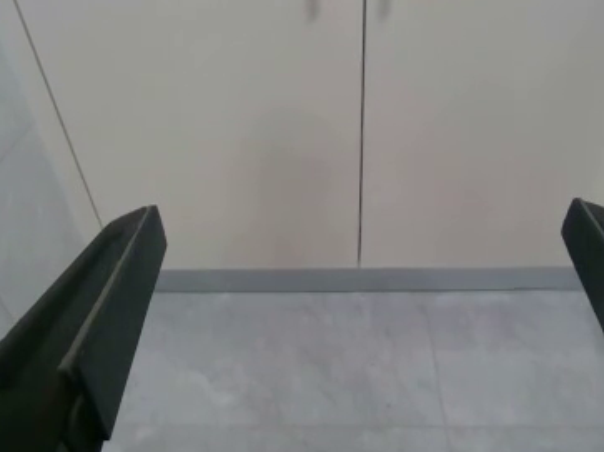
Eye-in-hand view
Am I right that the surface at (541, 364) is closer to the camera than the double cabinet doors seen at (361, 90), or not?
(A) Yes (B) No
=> B
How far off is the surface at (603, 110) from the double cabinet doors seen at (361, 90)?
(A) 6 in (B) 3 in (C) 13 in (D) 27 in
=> C
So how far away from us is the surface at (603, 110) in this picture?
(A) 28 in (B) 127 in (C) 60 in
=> A
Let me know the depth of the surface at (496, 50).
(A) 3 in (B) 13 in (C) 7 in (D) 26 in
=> D
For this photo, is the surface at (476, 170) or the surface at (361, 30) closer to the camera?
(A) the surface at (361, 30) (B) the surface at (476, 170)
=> A
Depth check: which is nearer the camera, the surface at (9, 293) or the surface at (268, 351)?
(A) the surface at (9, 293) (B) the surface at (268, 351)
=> A
